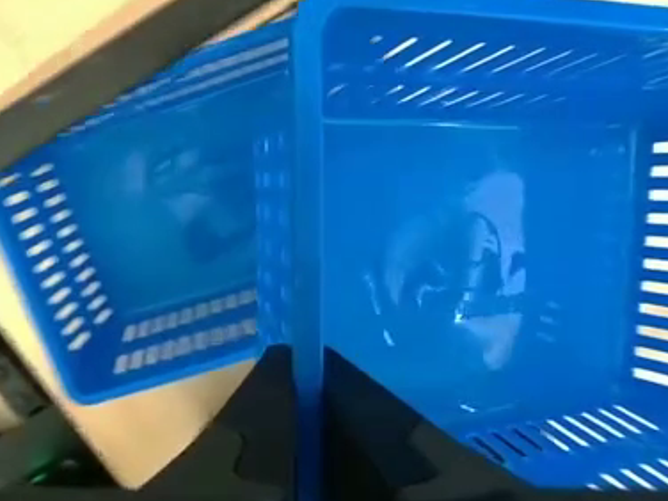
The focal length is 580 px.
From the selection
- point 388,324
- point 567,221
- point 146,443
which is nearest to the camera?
point 388,324

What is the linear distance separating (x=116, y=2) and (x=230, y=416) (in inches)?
10.49

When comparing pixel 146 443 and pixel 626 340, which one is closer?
pixel 626 340

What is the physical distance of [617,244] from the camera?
21.1 centimetres

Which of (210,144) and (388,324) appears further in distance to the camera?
(210,144)

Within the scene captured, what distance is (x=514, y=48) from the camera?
0.11m

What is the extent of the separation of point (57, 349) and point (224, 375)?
0.10 metres

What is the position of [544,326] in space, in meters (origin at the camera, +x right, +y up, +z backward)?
(0.069, -0.025, -0.202)

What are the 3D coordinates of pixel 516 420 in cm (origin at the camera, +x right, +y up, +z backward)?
(6.0, -5.7, -20.3)

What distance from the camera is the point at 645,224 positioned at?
0.21m

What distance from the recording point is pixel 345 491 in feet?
0.26

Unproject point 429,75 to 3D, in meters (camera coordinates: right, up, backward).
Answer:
(0.020, 0.038, -0.130)

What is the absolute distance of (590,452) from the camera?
19.4 centimetres

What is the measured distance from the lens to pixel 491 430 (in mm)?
199

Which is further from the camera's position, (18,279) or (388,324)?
(18,279)

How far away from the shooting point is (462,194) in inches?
7.23

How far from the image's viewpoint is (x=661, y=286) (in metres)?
0.21

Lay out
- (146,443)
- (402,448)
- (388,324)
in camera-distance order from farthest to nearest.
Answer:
(146,443) → (388,324) → (402,448)

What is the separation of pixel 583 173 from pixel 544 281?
3.7 cm

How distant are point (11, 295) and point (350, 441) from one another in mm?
248

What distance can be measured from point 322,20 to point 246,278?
0.662 feet

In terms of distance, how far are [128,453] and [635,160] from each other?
267mm

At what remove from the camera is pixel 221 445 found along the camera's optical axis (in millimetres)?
66
